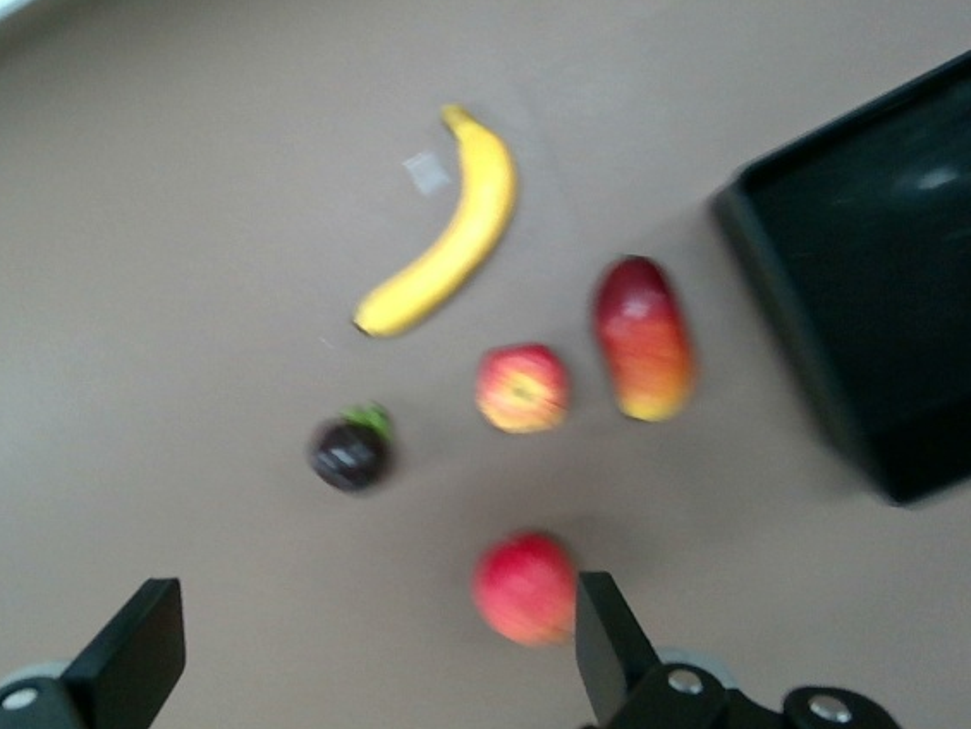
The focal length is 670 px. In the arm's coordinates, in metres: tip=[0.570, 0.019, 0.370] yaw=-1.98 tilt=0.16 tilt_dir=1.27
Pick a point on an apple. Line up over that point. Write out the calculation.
Apple: pixel (521, 389)
Going straight down, the gripper lands at: (483, 375)
Error right in the image ~ 0.028 m
Error up in the image ~ -0.009 m
Image right, in the arm's axes = (cos(yaw), sin(yaw)) = (cos(-1.98), sin(-1.98)) = (-0.398, -0.917)
Image up, in the arm's axes = (-sin(yaw), cos(yaw)) = (0.917, -0.398)
Move = error right * image right + error up * image up = 0.028 * (-0.398, -0.917) + (-0.009) * (0.917, -0.398) = (-0.019, -0.022) m
Target = tip + move = (0.570, 0.019) + (-0.019, -0.022) = (0.551, -0.003) m
Distance to move = sqrt((-0.019)**2 + (-0.022)**2) = 0.029 m
Lined up to begin with (within 0.02 m)? 0.029 >= 0.02, so no
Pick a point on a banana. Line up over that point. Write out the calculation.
Banana: pixel (415, 291)
Going straight down, the gripper lands at: (483, 375)
Error right in the image ~ -0.054 m
Error up in the image ~ 0.060 m
Image right, in the arm's axes = (cos(yaw), sin(yaw)) = (cos(-1.98), sin(-1.98)) = (-0.398, -0.917)
Image up, in the arm's axes = (-sin(yaw), cos(yaw)) = (0.917, -0.398)
Move = error right * image right + error up * image up = -0.054 * (-0.398, -0.917) + 0.060 * (0.917, -0.398) = (0.077, 0.026) m
Target = tip + move = (0.570, 0.019) + (0.077, 0.026) = (0.647, 0.045) m
Distance to move = sqrt(0.077**2 + 0.026**2) = 0.081 m
Lined up to begin with (within 0.02 m)? 0.081 >= 0.02, so no
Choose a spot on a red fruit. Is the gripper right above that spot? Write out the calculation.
Red fruit: pixel (526, 578)
Going straight down, the gripper lands at: (483, 375)
Error right in the image ~ 0.031 m
Error up in the image ~ -0.150 m
Image right, in the arm's axes = (cos(yaw), sin(yaw)) = (cos(-1.98), sin(-1.98)) = (-0.398, -0.917)
Image up, in the arm's axes = (-sin(yaw), cos(yaw)) = (0.917, -0.398)
Move = error right * image right + error up * image up = 0.031 * (-0.398, -0.917) + (-0.150) * (0.917, -0.398) = (-0.150, 0.031) m
Target = tip + move = (0.570, 0.019) + (-0.150, 0.031) = (0.420, 0.050) m
Distance to move = sqrt((-0.150)**2 + 0.031**2) = 0.153 m
Lined up (within 0.02 m)? 0.153 >= 0.02, so no
